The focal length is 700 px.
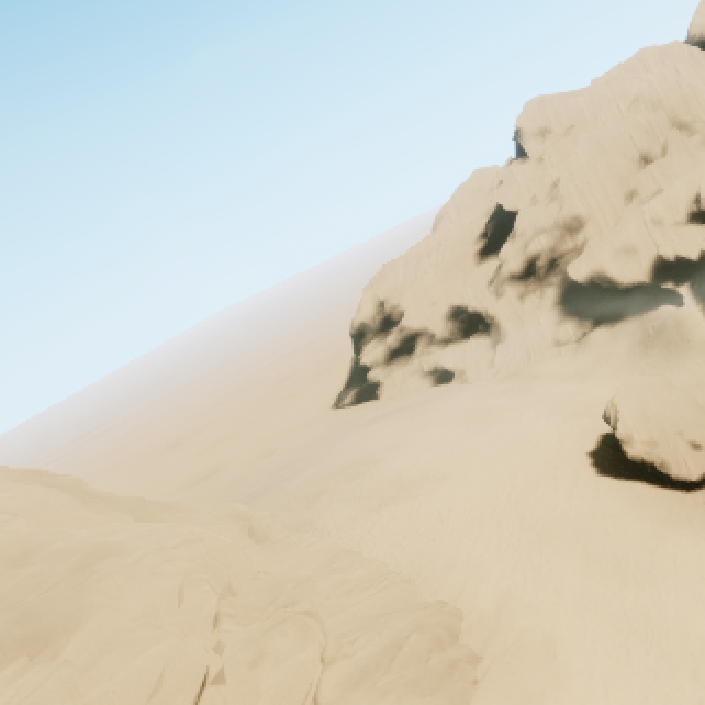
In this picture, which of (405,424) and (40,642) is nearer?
(40,642)

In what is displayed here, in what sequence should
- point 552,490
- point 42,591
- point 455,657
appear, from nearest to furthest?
point 42,591
point 455,657
point 552,490

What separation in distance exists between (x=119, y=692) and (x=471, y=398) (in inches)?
2148

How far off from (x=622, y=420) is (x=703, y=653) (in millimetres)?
14107

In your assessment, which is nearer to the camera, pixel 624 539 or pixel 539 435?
pixel 624 539

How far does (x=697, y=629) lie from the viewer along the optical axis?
29137 millimetres

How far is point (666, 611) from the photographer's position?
30340mm

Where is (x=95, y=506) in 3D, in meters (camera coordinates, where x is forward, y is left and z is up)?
(32.47, 10.55, -6.06)

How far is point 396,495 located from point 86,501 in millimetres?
20658

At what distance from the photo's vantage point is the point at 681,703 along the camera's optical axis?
26563 mm

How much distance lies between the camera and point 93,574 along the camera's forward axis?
74.7 feet

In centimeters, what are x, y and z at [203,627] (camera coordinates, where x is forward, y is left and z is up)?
(2195, 400, -740)

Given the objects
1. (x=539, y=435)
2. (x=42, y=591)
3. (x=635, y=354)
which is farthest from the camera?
(x=635, y=354)

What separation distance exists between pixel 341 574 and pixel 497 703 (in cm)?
1223

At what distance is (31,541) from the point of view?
25677mm

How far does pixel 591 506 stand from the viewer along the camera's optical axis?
127ft

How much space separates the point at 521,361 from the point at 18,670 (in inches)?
2487

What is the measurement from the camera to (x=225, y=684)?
21.7 meters

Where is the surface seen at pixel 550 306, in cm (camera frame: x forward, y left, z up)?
(7826, -2272, 552)

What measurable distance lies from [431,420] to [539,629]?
106 ft

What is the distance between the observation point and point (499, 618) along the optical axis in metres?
32.8

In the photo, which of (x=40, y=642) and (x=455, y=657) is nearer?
(x=40, y=642)

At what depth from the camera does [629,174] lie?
245 ft
